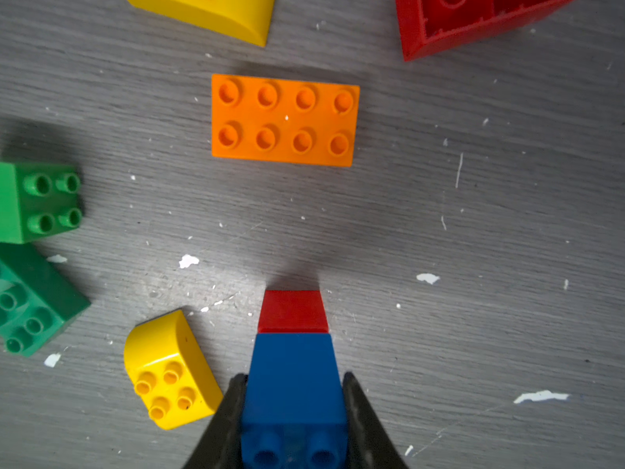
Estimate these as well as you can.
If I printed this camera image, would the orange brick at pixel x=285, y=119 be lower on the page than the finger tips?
nope
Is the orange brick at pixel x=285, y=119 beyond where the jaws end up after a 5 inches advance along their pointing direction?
nope
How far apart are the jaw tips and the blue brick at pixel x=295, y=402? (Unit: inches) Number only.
0.6
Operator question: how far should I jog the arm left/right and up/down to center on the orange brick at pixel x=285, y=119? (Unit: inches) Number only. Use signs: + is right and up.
-0.2, 3.1
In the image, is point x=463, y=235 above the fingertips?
yep
